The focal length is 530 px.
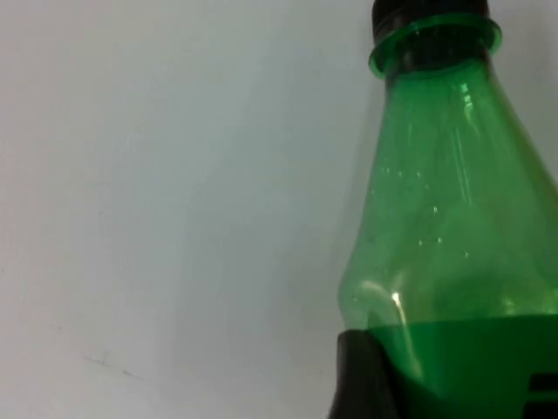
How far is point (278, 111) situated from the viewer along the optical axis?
165 millimetres

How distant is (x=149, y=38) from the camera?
179mm

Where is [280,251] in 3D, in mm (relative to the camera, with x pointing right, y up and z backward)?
(1, -8, -155)

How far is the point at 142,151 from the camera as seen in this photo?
17.1cm

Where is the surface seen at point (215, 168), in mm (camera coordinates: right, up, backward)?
(-19, 18, -165)

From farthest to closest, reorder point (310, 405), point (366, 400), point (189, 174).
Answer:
point (189, 174)
point (310, 405)
point (366, 400)

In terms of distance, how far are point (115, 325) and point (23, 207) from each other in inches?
2.03

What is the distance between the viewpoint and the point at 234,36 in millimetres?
173

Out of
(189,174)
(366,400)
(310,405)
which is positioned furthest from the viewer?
(189,174)

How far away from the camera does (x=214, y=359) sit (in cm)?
15.2

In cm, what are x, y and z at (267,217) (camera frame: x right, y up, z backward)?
(-0.3, 0.2, -15.8)

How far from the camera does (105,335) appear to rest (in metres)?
0.160

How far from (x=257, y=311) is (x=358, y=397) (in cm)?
7.1

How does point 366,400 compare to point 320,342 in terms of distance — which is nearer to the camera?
point 366,400

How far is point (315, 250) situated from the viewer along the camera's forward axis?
153mm

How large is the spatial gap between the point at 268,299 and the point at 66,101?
0.318 feet

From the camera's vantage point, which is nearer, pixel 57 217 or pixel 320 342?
pixel 320 342

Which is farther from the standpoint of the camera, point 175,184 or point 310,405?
point 175,184

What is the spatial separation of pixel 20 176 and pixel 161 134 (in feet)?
0.164

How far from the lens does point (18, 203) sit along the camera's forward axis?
17.5 centimetres

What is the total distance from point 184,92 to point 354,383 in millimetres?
117

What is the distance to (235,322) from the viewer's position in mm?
153

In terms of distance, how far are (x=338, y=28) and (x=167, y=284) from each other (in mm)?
95
